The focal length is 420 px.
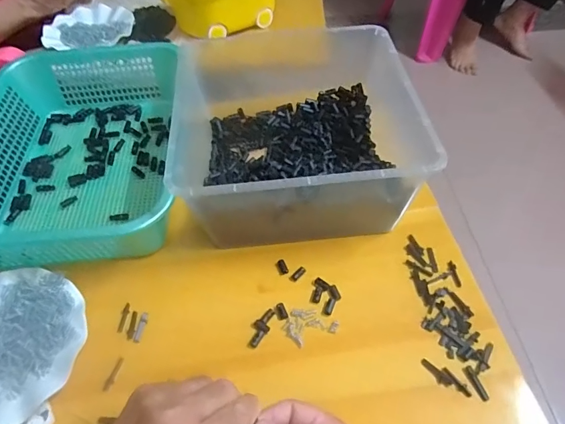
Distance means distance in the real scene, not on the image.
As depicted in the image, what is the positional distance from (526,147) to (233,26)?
1.296 m

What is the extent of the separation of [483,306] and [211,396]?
340mm

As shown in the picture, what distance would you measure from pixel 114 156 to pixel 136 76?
156mm

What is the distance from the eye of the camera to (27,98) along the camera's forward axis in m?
0.682

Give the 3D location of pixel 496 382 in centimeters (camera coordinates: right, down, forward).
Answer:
(21.9, 17.5, 42.8)

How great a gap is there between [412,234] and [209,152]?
315mm

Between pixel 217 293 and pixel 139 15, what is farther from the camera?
pixel 139 15

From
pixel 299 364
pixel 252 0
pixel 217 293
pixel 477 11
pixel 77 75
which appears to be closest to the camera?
pixel 299 364

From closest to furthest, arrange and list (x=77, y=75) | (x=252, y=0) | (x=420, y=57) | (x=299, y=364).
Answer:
(x=299, y=364), (x=77, y=75), (x=252, y=0), (x=420, y=57)

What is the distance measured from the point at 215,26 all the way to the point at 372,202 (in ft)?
1.808

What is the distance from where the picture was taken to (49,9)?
2.904 feet

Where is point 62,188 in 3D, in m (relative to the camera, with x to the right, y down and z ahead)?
(-0.322, -0.035, 0.612)

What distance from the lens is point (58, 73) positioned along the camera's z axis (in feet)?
2.281

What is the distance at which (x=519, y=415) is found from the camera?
16.08 inches

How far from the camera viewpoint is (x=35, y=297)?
48.4 centimetres

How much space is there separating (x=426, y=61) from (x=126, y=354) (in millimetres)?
1574

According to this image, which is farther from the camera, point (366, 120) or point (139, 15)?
point (139, 15)

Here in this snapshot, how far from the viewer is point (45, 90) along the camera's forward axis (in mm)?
712

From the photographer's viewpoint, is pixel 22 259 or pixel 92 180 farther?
pixel 92 180

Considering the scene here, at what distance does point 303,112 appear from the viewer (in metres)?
0.670

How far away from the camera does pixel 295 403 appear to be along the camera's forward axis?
1.129 feet

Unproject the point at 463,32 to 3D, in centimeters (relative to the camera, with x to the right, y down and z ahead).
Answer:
(67.2, -66.8, 155.6)

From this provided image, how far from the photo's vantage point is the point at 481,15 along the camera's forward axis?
1433mm
